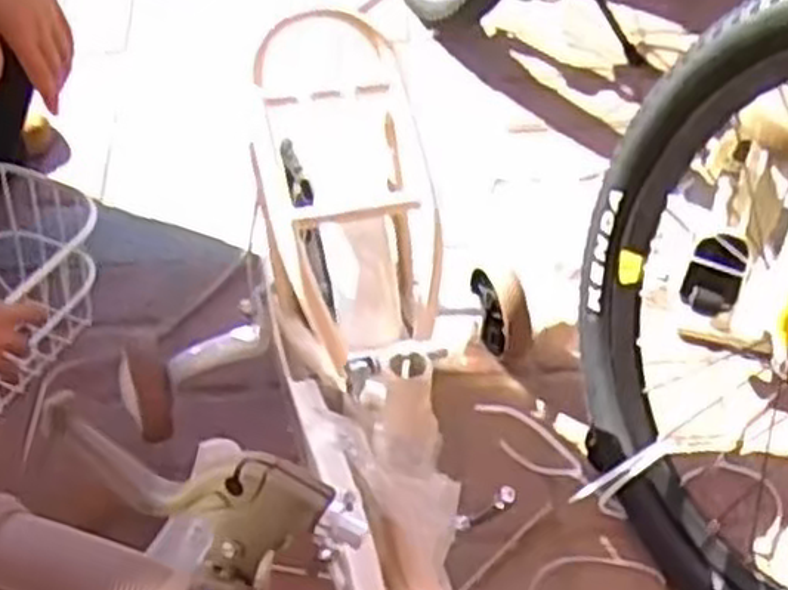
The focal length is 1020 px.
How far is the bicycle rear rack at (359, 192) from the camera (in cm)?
80.0
